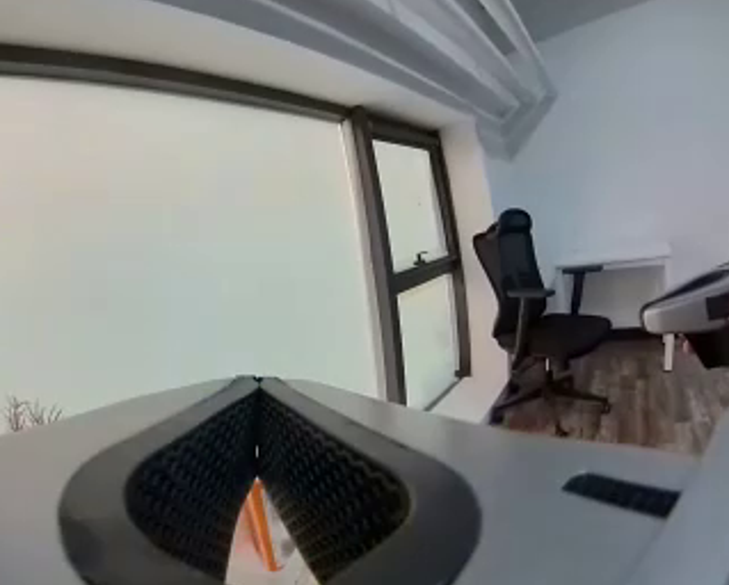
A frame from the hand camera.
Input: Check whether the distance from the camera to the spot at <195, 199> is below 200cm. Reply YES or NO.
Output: YES
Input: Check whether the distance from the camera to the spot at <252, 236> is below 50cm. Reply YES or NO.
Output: NO
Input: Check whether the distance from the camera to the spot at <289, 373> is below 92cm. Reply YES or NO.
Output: NO
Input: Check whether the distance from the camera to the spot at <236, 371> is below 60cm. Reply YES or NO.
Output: NO
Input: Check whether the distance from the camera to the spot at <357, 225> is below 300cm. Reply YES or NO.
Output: YES
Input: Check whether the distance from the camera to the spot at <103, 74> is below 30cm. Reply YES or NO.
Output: NO
